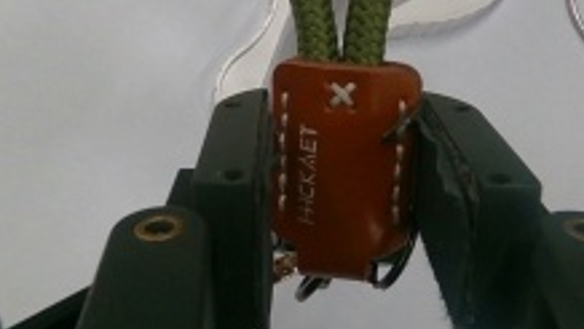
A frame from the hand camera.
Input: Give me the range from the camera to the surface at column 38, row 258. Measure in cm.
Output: 25
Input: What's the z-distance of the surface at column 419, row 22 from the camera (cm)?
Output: 30
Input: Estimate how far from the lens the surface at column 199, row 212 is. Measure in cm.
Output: 8
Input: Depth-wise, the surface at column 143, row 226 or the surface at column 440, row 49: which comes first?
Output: surface at column 143, row 226
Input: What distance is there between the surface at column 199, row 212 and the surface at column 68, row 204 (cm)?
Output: 20
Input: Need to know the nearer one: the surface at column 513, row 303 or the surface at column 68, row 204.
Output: surface at column 513, row 303
